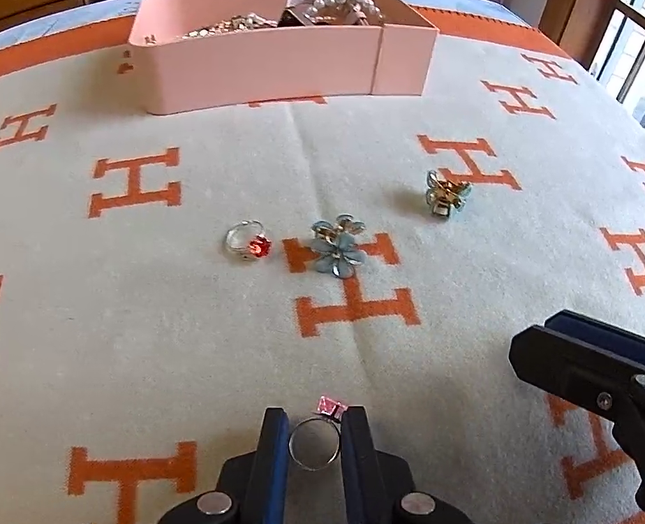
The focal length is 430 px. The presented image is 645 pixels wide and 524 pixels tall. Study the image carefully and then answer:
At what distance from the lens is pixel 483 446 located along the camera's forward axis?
0.425ft

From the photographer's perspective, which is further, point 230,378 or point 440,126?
point 440,126

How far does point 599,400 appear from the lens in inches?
3.86

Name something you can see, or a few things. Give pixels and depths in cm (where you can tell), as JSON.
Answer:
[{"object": "pink stone", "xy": [329, 409], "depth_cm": 13.3}, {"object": "pink jewelry box", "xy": [282, 56], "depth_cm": 22.2}, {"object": "red-stone ring", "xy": [246, 243]}, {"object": "H-patterned blanket", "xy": [31, 370], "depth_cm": 13.1}]

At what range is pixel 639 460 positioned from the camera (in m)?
0.072

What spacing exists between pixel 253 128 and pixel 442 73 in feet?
0.518

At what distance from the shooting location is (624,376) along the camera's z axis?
3.79 inches

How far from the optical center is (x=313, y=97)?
24.9 cm

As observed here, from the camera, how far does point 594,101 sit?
0.315 m

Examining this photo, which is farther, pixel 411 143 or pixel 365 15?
pixel 365 15

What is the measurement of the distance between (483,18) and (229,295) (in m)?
0.435

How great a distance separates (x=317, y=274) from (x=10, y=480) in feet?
0.461

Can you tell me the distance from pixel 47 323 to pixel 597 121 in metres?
0.394

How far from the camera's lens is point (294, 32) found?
21.1 centimetres

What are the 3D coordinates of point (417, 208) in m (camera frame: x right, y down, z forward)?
(0.044, -0.025, 0.195)

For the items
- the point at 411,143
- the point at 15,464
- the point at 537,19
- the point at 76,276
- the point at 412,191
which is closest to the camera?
the point at 15,464

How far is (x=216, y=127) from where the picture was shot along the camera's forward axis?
0.224 m

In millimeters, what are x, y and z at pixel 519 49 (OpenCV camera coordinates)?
(193, -215, 356)
